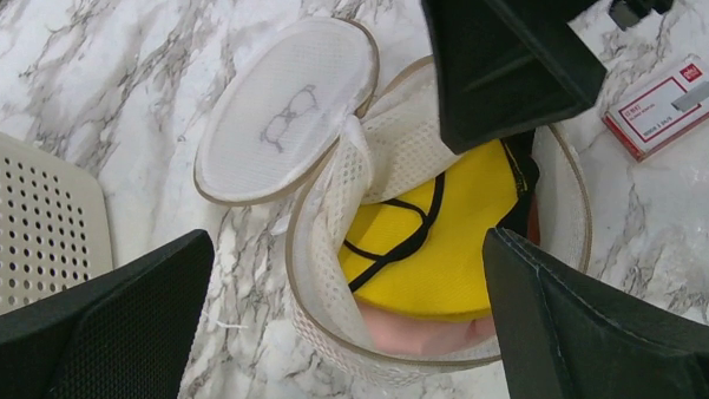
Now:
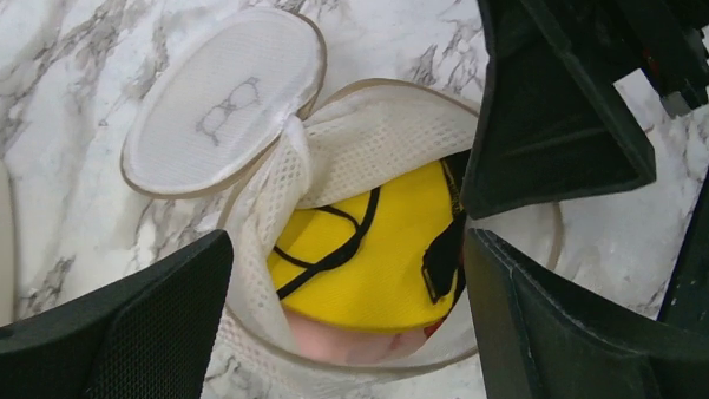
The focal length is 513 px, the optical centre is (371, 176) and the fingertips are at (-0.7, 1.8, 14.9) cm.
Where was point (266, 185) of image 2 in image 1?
[331, 184]
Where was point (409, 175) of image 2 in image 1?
[471, 159]
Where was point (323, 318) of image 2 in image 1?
[396, 308]
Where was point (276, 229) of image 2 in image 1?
[344, 223]
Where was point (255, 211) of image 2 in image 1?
[323, 209]
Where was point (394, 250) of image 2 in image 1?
[462, 237]
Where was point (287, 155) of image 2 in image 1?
[347, 151]
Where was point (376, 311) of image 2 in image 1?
[450, 299]
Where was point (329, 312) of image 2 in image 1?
[402, 302]
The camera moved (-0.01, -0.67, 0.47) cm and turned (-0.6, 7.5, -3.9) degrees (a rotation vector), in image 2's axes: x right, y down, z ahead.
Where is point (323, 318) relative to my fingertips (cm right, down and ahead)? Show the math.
Match in image 1: (396, 308)
Lens distortion: small
Corrected for the turn = (396, 308) rotated by (0.6, -7.5, 3.9) degrees = (320, 302)
Parallax in y = 302 − 318 = -16 px
Pixels from centre = 302 − 176 = 126 px
Depth = (focal length × move down − pixels from centre × move ahead) / parallax = (513 × (-0.67) − 126 × 0.47) / (-16) = (-343.71 − 59.22) / (-16) = -402.93 / (-16) = 25.2 cm
Right of the camera = (x − centre x) × depth / focal length = (323 − 371) × 25.2 / 513 = -2.4 cm
Down from the camera = (y − centre y) × depth / focal length = (318 − 176) × 25.2 / 513 = 7.0 cm
From the fingertips = (right, down, depth) − fingertips = (-2.4, 7.0, 25.2) − (-0.7, 1.8, 14.9) = (-1.7, 5.2, 10.3) cm
Is that point where the fingertips would close? no
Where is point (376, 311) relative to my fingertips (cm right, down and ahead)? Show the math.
Match in image 1: (450, 299)
Lens distortion: small
Corrected for the turn = (450, 299) rotated by (0.6, -7.5, 3.9) degrees = (374, 295)
Parallax in y = 295 − 311 = -16 px
Pixels from centre = 295 − 176 = 119 px
Depth = (focal length × move down − pixels from centre × move ahead) / parallax = (513 × (-0.67) − 119 × 0.47) / (-16) = (-343.71 − 55.93) / (-16) = -399.64 / (-16) = 25.0 cm
Right of the camera = (x − centre x) × depth / focal length = (376 − 371) × 25.0 / 513 = 0.2 cm
Down from the camera = (y − centre y) × depth / focal length = (311 − 176) × 25.0 / 513 = 6.6 cm
From the fingertips = (right, down, depth) − fingertips = (0.2, 6.6, 25.0) − (-0.7, 1.8, 14.9) = (0.9, 4.8, 10.1) cm
Is that point where the fingertips would close? no
